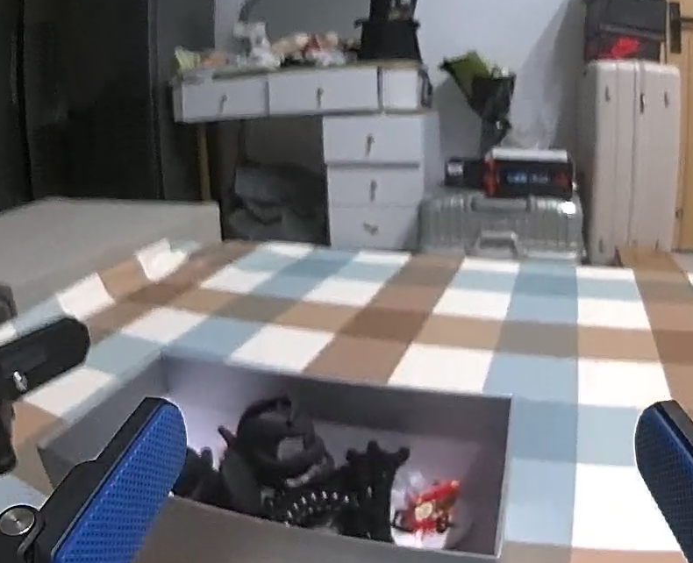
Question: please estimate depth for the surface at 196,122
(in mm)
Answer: About 1925 mm.

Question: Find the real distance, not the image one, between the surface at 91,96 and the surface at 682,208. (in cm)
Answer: About 249.9 cm.

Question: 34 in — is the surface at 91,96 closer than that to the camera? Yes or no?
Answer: No.

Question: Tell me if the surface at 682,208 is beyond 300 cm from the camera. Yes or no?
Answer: No.

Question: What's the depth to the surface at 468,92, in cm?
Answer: About 181.4 cm.

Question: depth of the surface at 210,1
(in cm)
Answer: About 214.7 cm.

